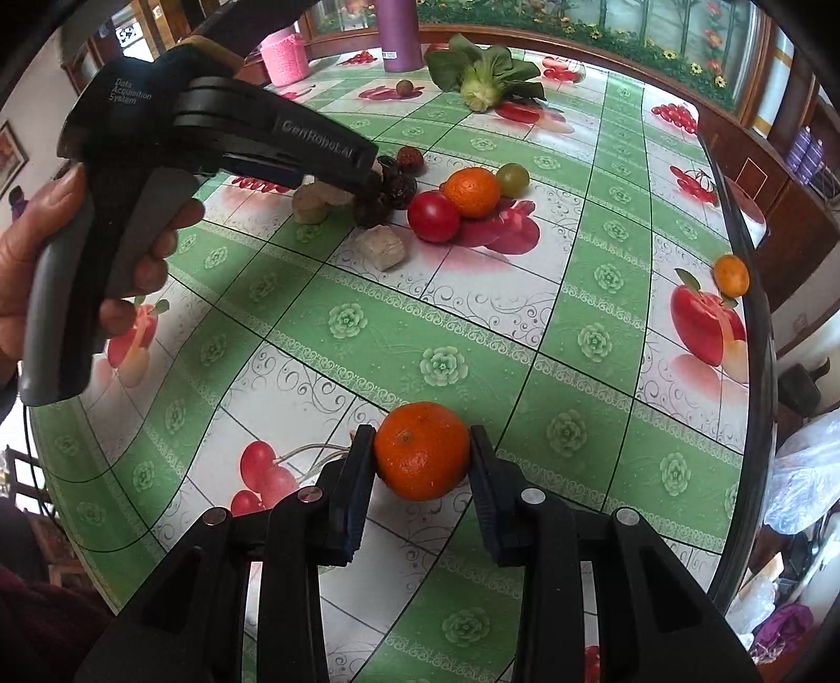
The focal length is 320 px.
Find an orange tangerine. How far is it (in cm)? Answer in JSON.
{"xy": [421, 450], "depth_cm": 9.5}
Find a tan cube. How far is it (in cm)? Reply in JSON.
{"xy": [380, 245], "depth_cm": 16.4}
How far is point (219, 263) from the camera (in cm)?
20.3
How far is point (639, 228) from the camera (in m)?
0.184
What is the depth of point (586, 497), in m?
0.119
